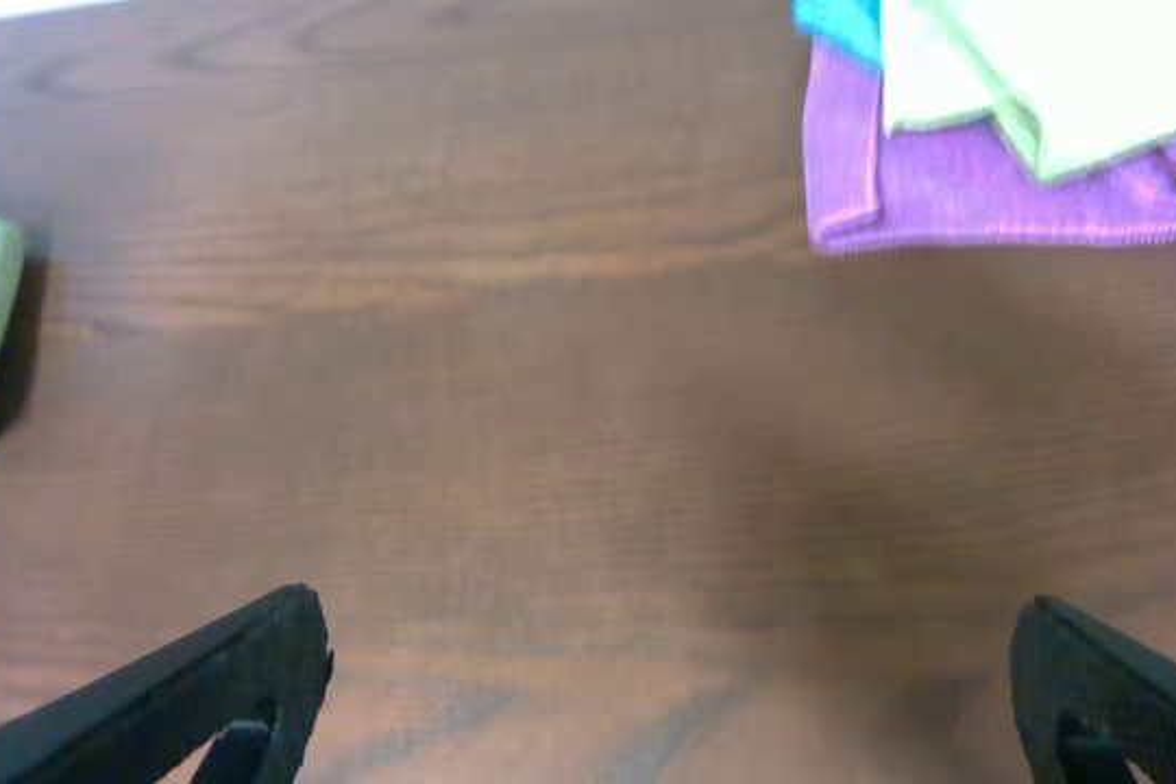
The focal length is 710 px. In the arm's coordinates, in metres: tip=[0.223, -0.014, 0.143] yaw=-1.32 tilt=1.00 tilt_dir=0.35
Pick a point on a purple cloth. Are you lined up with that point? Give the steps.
Purple cloth: at (909, 188)
Spot straight below the gripper: (735, 756)
Error right in the image ≈ 0.092 m
Error up in the image ≈ 0.234 m
Image right, in the arm's axes = (cos(yaw), sin(yaw)) = (cos(-1.32), sin(-1.32)) = (0.248, -0.969)
Image up, in the arm's axes = (-sin(yaw), cos(yaw)) = (0.969, 0.248)
Move = error right · image right + error up · image up = 0.092 · (0.248, -0.969) + 0.234 · (0.969, 0.248) = (0.250, -0.031) m
Target = tip + move = (0.223, -0.014) + (0.250, -0.031) = (0.473, -0.045) m
Length of the move = √(0.250² + (-0.031)²) = 0.252 m
Lined up (within 0.02 m)? 0.252 ≥ 0.02, so no
